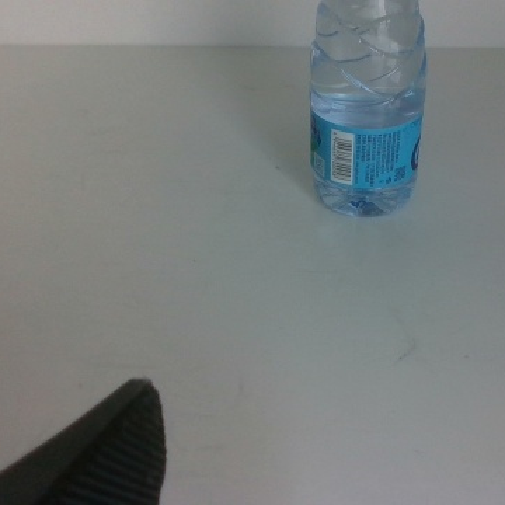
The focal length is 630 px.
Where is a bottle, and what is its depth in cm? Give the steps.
Position in the image: (369, 55)
Endpoints: (312, 108), (422, 108)
Size in the image = 422 - 312 = 110 px
True size ~ 6.0 cm
Depth = focal length * true size / size in the image = 630 * 6.0 / 110 = 34.4 cm
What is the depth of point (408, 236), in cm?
35.7
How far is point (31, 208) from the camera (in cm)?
38.3
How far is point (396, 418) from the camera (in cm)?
25.8
